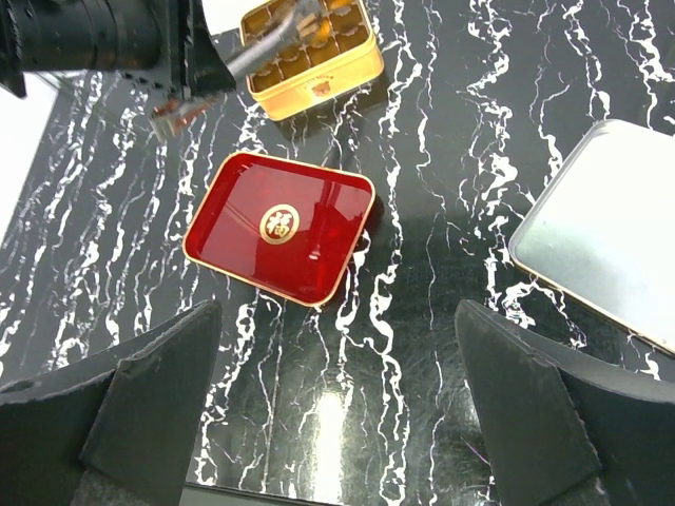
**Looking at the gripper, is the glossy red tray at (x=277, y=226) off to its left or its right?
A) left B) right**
A

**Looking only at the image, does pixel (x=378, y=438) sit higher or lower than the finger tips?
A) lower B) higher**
A

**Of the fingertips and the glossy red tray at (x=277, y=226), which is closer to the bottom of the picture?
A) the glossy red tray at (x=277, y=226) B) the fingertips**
B

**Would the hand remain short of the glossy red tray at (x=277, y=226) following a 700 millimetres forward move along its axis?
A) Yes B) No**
B

